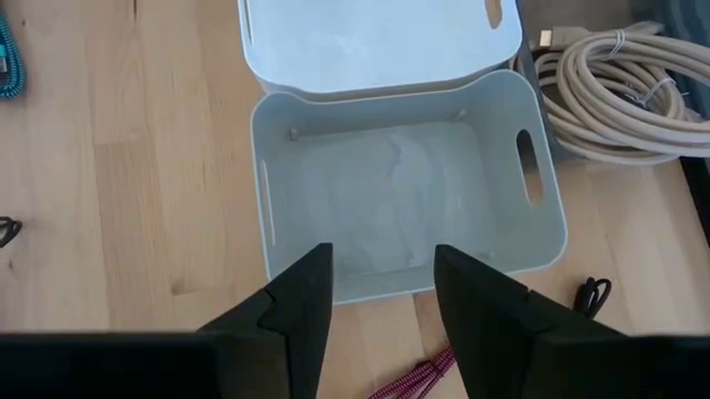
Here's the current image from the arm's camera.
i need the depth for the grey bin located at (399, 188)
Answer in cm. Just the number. 31.1
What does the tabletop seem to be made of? Light-coloured wood
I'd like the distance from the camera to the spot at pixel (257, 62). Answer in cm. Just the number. 24.0
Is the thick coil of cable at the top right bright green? No, it's beige.
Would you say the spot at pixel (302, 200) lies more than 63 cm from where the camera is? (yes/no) No
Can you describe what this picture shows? A dark two-fingered gripper is above a wooden table with an empty pale grey bin, a similar pale container or lid behind it, and several bundled cables around them.
